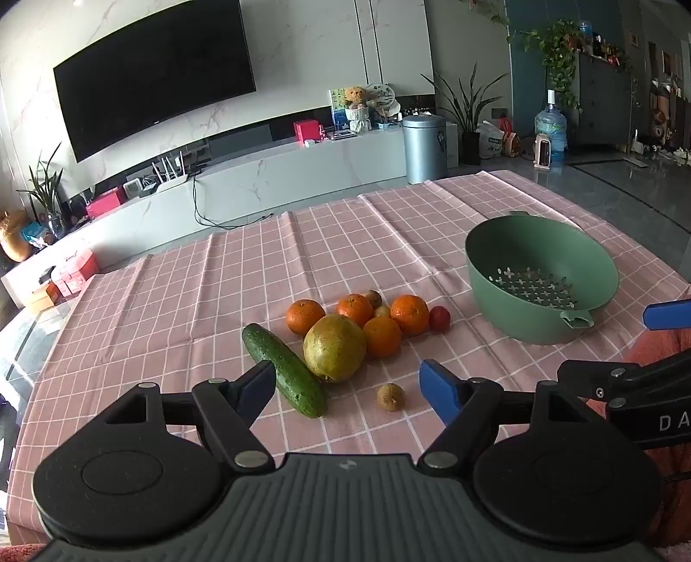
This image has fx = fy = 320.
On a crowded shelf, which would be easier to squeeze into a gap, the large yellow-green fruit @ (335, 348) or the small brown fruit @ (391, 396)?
the small brown fruit
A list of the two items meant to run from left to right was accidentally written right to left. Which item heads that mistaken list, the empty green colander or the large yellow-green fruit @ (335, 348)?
the empty green colander
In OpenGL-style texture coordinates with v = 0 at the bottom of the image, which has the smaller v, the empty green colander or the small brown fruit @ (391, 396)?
the small brown fruit
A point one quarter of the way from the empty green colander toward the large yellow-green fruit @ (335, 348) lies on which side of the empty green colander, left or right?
left
